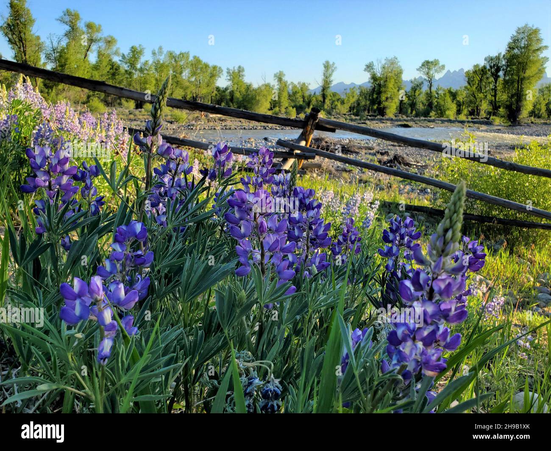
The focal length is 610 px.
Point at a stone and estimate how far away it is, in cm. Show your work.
Position in the image: (531, 400)
Edges: (513, 400), (546, 405)
Apparent size = sqrt((546 - 513)^2 + (405 - 400)^2) = 33 px
Real size: about 9.0 cm
Distance from the camera = focal length * real size / apparent size = 610 * 9.0 / 33 = 166.4 cm
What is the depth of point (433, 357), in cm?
136.6
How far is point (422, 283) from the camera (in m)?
1.368
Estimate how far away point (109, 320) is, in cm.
138.0
